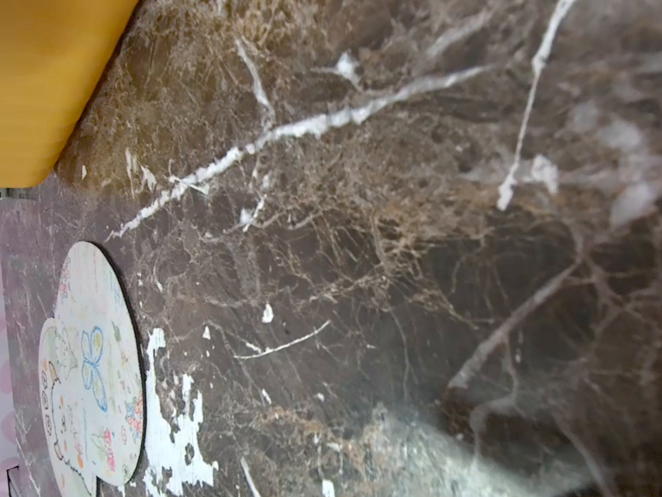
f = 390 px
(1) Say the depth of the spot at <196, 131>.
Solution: 19.9 cm
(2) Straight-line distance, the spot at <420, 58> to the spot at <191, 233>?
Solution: 14.0 cm
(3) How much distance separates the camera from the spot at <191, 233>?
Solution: 20.6 cm
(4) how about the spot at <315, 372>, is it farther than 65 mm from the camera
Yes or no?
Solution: Yes
